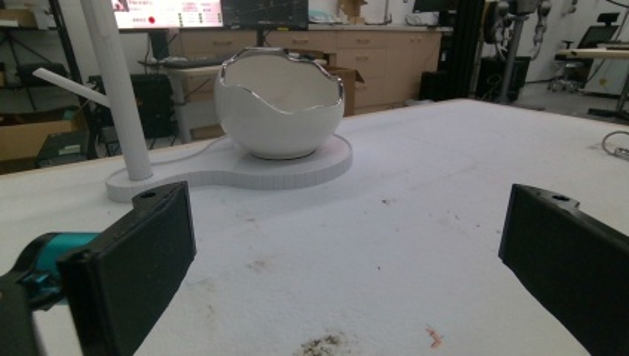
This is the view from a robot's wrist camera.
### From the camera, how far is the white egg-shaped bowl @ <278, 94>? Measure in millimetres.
About 376mm

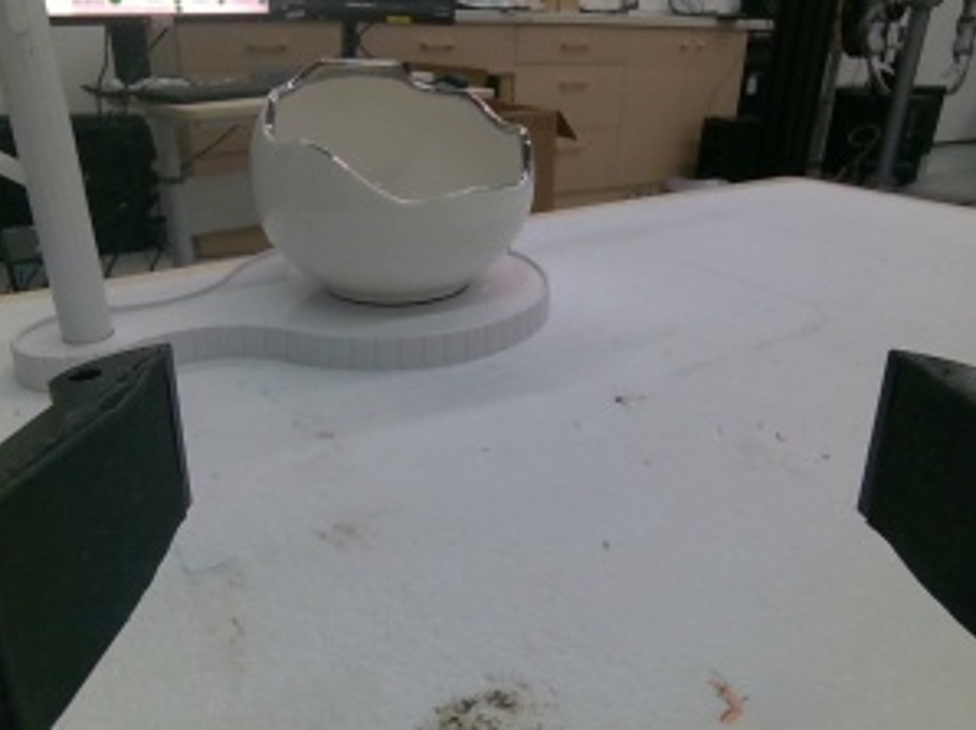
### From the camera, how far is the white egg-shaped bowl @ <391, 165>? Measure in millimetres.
About 380mm

